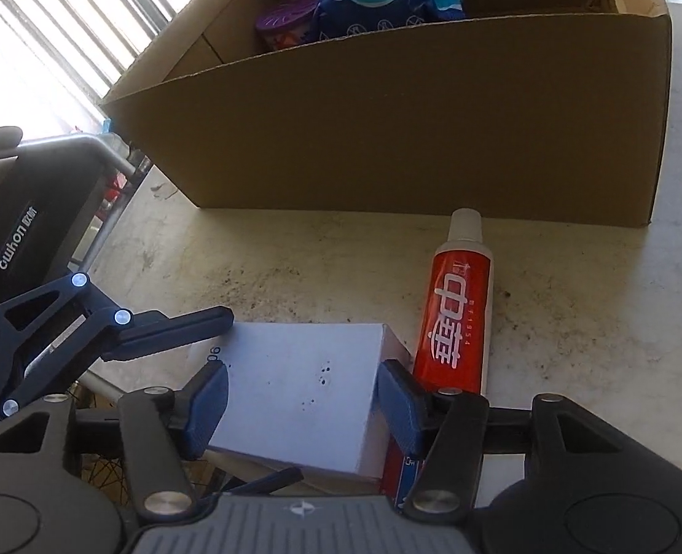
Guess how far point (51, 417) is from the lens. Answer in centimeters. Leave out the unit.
6.9
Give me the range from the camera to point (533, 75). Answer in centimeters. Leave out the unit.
13.8
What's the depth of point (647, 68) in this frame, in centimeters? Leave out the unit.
11.6
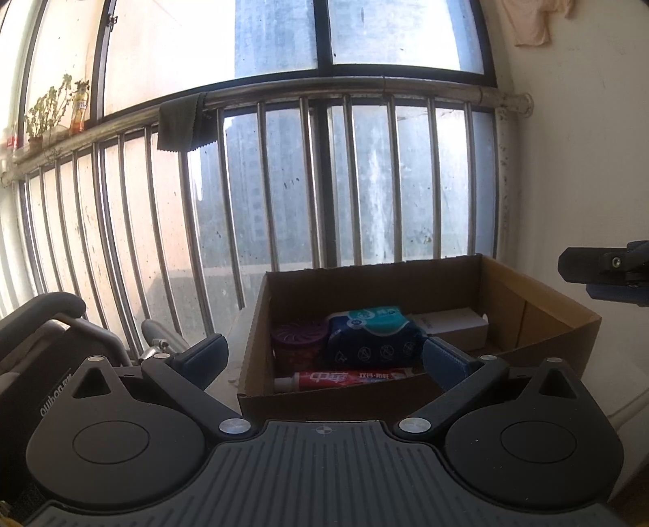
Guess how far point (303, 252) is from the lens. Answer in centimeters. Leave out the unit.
84.2
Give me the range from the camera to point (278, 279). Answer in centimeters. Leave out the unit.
34.3
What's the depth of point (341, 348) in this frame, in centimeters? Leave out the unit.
30.2
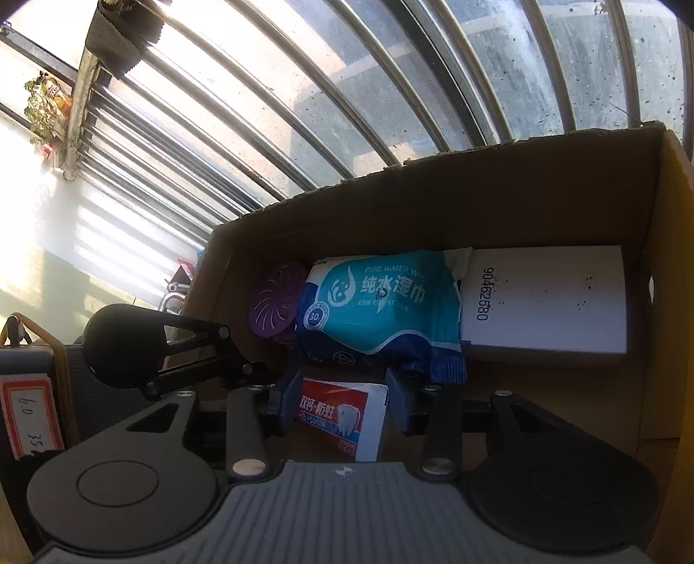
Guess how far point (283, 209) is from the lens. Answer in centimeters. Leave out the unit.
18.7
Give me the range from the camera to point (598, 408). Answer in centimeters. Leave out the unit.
12.4
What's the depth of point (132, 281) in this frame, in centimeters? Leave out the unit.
124.7
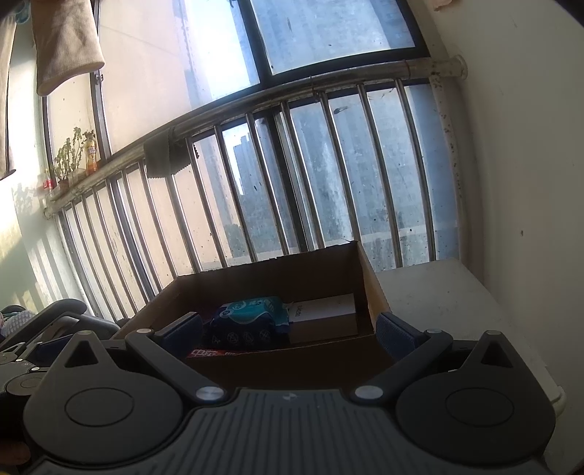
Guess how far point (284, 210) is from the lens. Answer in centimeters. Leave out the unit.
87.4
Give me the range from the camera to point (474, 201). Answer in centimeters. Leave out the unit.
69.5
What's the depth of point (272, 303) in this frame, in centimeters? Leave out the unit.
35.9
